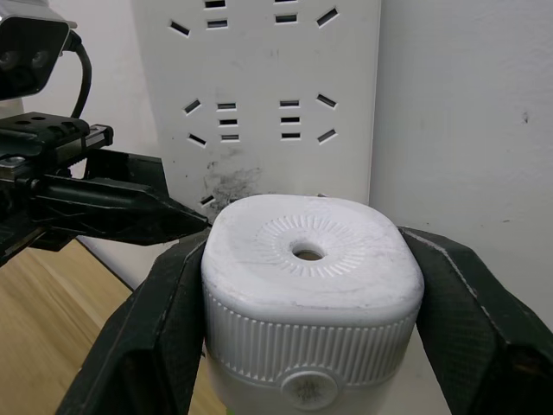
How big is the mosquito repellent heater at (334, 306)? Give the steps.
Physical size ≈ 5.0 cm
Opposite edges: (201, 274), (413, 326)
Size in the image = √((413 - 201)² + (326 - 274)²) = 218 px
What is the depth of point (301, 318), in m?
0.067
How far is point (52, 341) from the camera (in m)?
0.360
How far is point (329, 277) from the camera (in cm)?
7.6
